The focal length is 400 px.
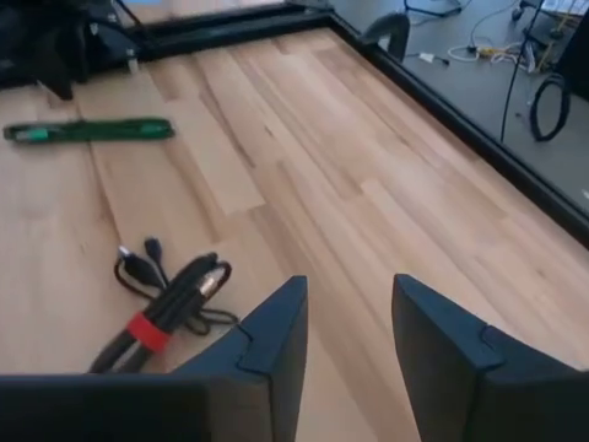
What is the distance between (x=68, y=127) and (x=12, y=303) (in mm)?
210

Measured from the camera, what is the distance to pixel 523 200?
1.332 ft

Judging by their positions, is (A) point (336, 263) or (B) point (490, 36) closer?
(A) point (336, 263)

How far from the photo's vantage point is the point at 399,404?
0.273 meters

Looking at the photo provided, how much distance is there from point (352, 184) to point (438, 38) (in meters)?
2.566

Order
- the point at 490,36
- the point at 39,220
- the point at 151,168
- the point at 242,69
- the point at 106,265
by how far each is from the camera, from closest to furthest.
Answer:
the point at 106,265, the point at 39,220, the point at 151,168, the point at 242,69, the point at 490,36

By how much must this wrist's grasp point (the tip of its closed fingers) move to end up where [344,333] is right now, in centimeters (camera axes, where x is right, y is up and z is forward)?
(2.3, -6.8, 19.9)

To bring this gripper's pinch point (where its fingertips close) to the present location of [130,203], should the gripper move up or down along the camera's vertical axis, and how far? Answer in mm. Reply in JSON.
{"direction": "up", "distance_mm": 36}

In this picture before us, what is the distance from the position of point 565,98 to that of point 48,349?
2.115m

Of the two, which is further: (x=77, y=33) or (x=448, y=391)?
(x=77, y=33)

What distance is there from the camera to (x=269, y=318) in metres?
0.076

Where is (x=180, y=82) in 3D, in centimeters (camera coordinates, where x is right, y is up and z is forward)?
(-14.7, 18.0, 52.7)

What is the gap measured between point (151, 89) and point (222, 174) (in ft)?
0.617

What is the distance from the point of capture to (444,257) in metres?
0.357

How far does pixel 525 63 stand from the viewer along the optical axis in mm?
2348

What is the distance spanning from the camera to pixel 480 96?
210.9 cm

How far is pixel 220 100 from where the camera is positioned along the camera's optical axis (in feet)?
1.658

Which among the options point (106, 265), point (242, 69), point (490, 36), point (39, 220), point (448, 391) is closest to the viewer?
point (448, 391)

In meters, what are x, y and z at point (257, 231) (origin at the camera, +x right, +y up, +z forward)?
(-0.034, -0.010, 0.371)

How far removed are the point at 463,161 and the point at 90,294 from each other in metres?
0.395

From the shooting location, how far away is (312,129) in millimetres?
473

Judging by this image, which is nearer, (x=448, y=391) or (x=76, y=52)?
(x=448, y=391)

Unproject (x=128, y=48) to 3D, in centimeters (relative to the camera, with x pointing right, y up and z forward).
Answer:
(-21.6, 22.5, 52.9)

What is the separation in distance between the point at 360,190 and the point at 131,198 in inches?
8.88

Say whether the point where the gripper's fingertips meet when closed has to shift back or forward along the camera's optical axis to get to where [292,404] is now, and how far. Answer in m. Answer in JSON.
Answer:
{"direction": "back", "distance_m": 0.033}

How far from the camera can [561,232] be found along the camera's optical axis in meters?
0.378

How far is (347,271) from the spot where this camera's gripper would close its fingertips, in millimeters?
239
